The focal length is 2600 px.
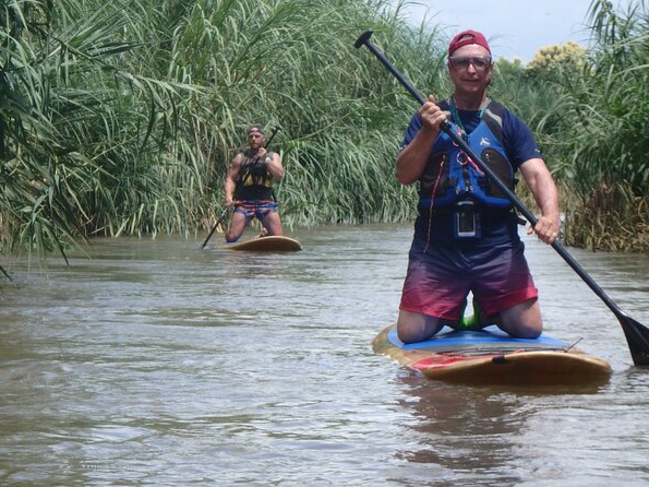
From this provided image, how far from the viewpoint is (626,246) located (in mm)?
26644

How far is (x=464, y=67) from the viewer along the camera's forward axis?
11.9 m

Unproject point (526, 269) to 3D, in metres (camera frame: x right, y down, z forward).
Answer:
(0.95, 0.12, 12.24)

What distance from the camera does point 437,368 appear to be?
432 inches

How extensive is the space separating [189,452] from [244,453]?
178mm

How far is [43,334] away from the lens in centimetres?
1365

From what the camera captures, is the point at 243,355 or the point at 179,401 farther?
the point at 243,355

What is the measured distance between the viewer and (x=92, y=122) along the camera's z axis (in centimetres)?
2372

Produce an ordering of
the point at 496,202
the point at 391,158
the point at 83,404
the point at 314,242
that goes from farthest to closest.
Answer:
the point at 391,158, the point at 314,242, the point at 496,202, the point at 83,404

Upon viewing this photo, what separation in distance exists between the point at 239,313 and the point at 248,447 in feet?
24.4

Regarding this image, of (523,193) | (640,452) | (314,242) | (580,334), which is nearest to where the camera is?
(640,452)

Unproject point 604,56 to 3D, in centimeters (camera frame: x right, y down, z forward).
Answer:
(280, -187, 2594)

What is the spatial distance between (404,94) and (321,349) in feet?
86.4

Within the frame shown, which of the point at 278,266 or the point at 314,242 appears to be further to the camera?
the point at 314,242

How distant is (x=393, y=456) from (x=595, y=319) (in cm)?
756

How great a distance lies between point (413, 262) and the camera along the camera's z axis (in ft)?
40.5

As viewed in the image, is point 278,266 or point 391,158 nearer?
point 278,266

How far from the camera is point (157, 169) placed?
1183 inches

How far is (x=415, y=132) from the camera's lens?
12016mm

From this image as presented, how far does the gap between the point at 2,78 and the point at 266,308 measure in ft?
12.0

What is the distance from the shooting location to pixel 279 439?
8.71 metres

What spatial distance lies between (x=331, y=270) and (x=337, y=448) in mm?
14067

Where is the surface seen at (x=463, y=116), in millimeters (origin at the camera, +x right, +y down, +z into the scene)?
(649, -595, 12158)
